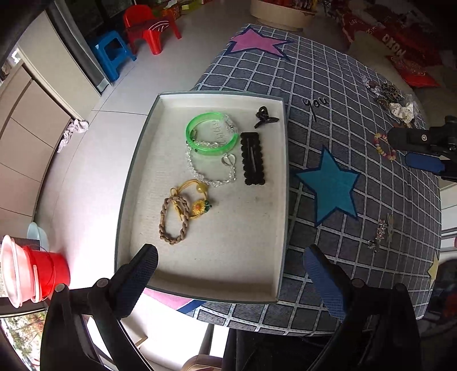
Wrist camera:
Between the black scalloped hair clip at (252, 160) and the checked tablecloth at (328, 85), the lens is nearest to the black scalloped hair clip.
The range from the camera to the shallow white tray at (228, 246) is 21.5 cm.
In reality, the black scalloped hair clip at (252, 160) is 2.8 cm wide.
